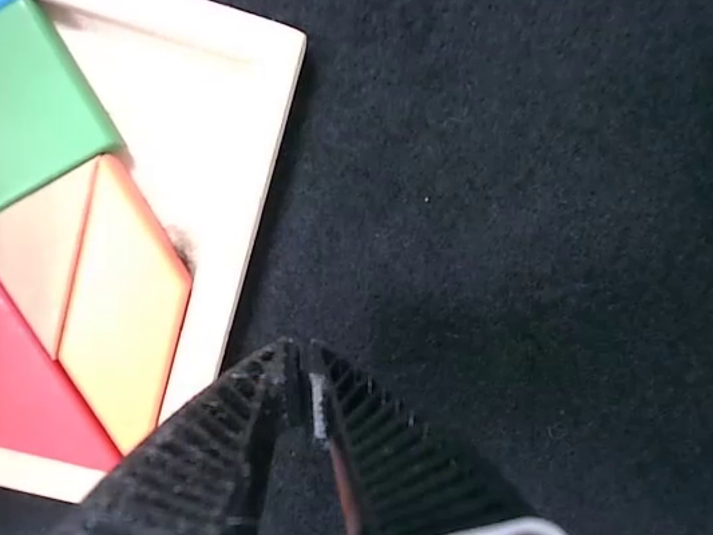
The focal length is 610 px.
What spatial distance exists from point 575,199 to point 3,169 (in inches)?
5.35

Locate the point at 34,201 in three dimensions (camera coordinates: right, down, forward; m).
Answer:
(-0.072, -0.015, 0.136)

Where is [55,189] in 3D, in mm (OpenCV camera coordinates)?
(-68, -18, 136)

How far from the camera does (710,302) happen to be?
162 millimetres

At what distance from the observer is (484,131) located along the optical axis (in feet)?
0.499

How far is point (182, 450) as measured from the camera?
96 mm

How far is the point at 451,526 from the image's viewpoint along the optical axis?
82mm

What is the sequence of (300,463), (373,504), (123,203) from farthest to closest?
(300,463) → (123,203) → (373,504)

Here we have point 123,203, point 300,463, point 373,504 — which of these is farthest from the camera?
point 300,463

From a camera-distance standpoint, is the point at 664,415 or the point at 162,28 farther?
the point at 664,415

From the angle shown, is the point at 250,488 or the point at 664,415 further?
the point at 664,415

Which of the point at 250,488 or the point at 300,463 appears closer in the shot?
the point at 250,488

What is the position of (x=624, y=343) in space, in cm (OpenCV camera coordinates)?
(7.0, 2.0, 16.1)

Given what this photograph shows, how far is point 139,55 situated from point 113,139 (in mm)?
21

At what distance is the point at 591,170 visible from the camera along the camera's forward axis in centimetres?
15.5

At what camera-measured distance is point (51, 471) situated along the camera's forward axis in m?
0.149

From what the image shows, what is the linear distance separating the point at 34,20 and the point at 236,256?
0.067 m

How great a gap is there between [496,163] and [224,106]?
0.224ft

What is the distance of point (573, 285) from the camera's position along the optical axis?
0.158 metres

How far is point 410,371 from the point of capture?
6.18 inches

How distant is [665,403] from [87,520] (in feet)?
0.474

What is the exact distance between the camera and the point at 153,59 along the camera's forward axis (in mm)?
142

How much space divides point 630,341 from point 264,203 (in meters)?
0.102
